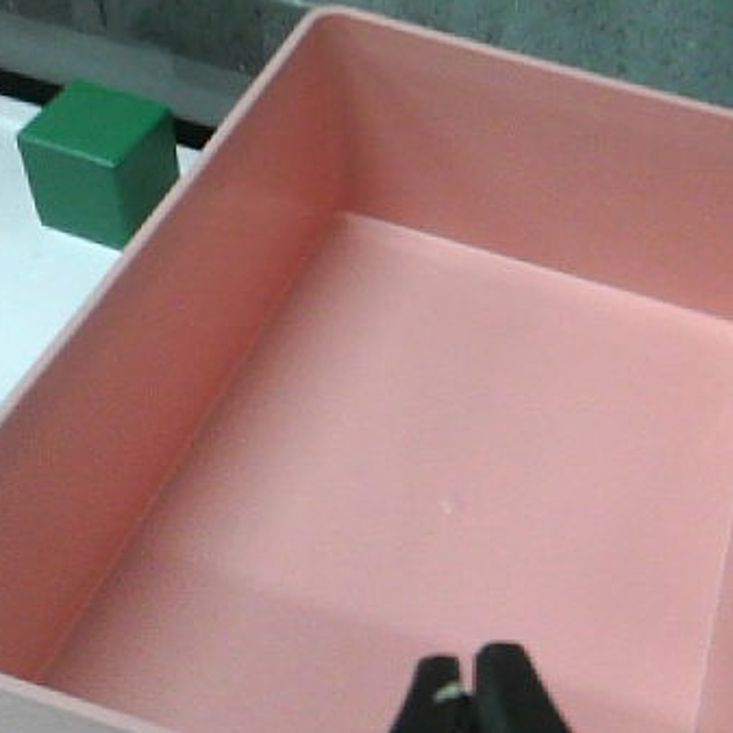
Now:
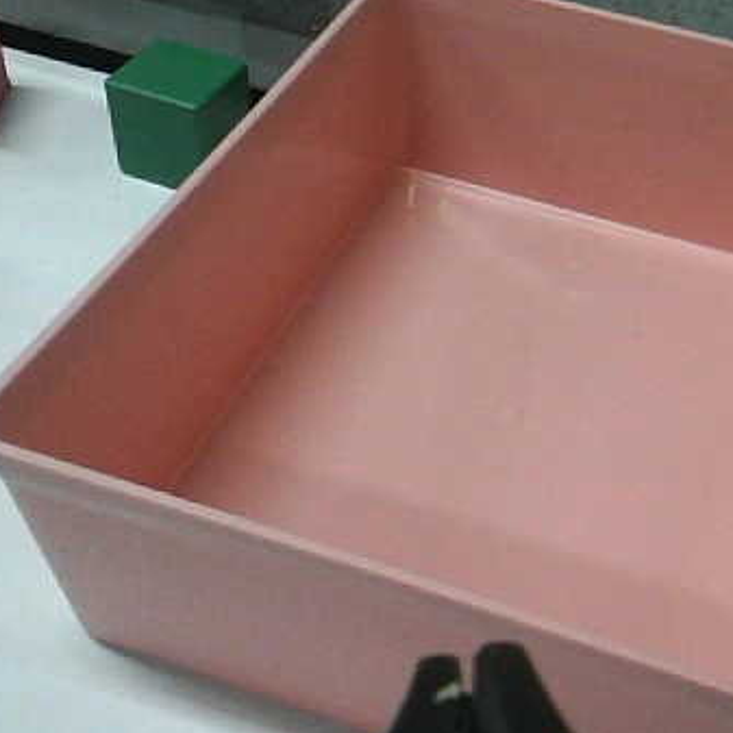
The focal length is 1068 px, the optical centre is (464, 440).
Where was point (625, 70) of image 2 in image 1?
[569, 126]
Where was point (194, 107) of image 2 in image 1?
[114, 165]
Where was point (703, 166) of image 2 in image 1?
[652, 221]
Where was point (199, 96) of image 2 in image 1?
[118, 151]
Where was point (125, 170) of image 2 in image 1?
[45, 223]
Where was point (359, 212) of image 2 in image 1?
[294, 267]
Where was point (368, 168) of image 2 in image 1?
[302, 222]
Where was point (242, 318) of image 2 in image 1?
[164, 412]
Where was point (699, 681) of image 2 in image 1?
out of view
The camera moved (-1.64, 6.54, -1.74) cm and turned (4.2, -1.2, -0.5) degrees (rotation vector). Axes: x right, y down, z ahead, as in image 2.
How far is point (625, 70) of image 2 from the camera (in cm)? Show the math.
In image 1: (569, 126)
Lens distortion: small
With the camera's turn undone = (569, 126) rotated by (-4.2, 1.2, 0.5) degrees = (592, 210)
Parallax in y = 210 - 70 = 140 px
Pixels from centre = 210 - 440 = -230 px
Depth = (focal length * move down - pixels from centre * move ahead) / parallax = (1068 * 6.54 - (-230) * (-1.74)) / 140 = (6984.72 - 400.2) / 140 = 6584.52 / 140 = 47.0 cm
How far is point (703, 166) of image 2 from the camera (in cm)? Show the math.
In image 1: (652, 221)
Lens distortion: small
With the camera's turn undone = (652, 221) rotated by (-4.2, 1.2, 0.5) degrees = (674, 303)
Parallax in y = 303 - 166 = 137 px
Pixels from centre = 303 - 440 = -137 px
Depth = (focal length * move down - pixels from centre * move ahead) / parallax = (1068 * 6.54 - (-137) * (-1.74)) / 137 = (6984.72 - 238.38) / 137 = 6746.34 / 137 = 49.2 cm
